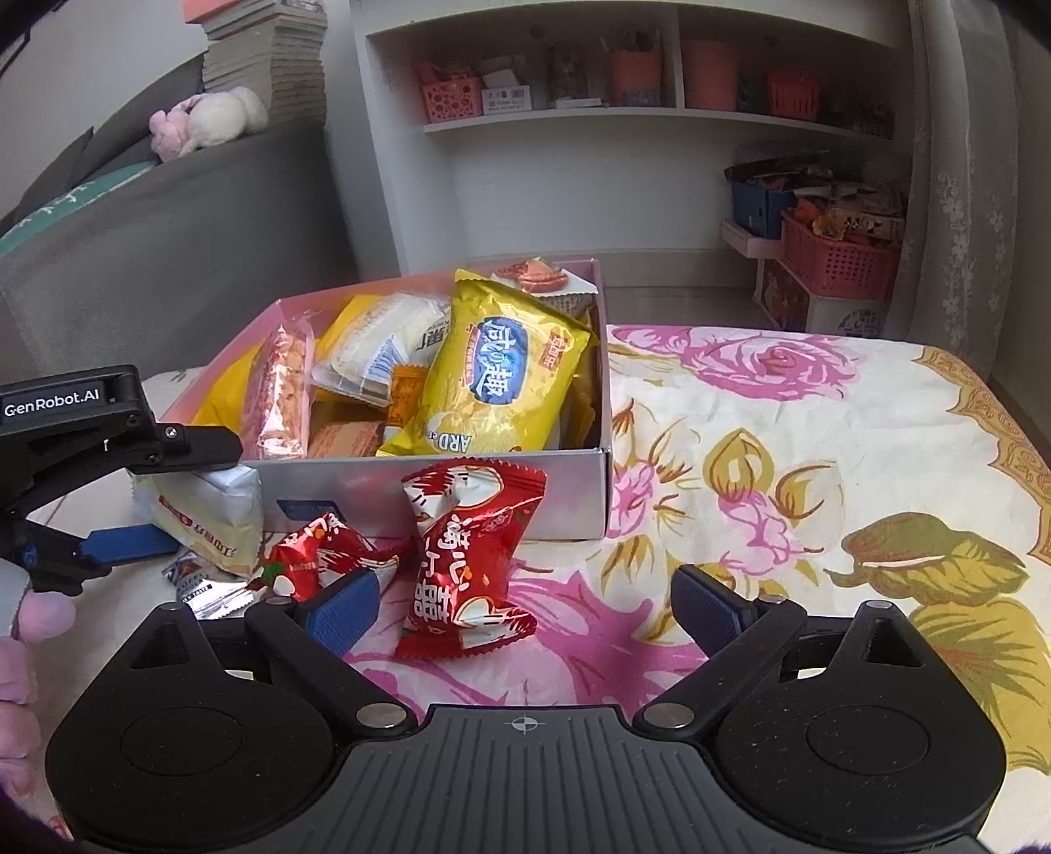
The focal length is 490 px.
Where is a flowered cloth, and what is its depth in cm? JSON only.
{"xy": [826, 472], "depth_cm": 20.1}
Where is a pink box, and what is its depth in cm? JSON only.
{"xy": [362, 487], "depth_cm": 17.9}
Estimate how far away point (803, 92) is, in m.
0.62
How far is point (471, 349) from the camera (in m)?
0.18
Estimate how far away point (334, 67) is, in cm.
75.7
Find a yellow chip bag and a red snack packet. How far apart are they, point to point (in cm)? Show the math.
Yellow chip bag: pixel (501, 372), depth ~ 18.3 cm
Red snack packet: pixel (472, 508), depth ~ 15.4 cm
Offset across the image ~ 4.9 cm
Depth offset = 18.3 - 15.4 = 2.9 cm
Distance = sqrt(offset across the image**2 + depth offset**2) = sqrt(4.9**2 + 2.9**2) = 5.7 cm
